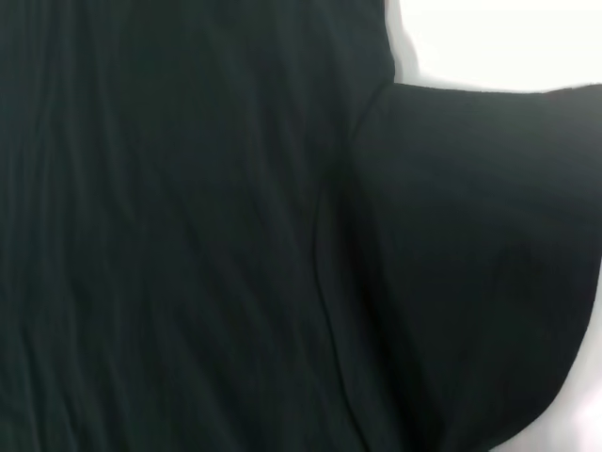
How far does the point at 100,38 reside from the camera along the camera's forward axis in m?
0.362

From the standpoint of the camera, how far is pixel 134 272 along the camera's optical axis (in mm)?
303

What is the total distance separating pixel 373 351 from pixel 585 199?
3.65 inches

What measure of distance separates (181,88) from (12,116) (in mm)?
161

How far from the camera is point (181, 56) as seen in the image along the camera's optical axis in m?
0.318

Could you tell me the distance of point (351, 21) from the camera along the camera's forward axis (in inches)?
10.21

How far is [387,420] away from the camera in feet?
0.697

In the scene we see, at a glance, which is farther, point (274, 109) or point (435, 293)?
point (274, 109)

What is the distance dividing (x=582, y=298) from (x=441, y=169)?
0.224ft

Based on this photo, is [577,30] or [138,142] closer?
[577,30]

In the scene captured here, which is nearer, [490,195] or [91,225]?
[490,195]

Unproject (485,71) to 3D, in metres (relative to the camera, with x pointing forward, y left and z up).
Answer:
(0.221, -0.069, 0.060)

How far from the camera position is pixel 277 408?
0.239 meters

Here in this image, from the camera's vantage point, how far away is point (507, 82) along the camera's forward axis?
215mm

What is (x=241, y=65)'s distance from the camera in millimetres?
292

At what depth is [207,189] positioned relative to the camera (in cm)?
28.6

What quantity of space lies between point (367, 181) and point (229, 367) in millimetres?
104

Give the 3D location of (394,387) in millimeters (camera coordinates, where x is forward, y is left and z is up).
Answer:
(213, -33, -60)

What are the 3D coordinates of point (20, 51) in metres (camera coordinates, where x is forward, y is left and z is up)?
(0.410, 0.205, 0.126)

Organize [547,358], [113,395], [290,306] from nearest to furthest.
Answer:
1. [547,358]
2. [290,306]
3. [113,395]

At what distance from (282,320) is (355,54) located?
0.122m

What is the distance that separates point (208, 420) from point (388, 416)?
89 millimetres

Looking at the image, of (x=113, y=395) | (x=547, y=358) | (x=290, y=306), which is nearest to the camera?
(x=547, y=358)
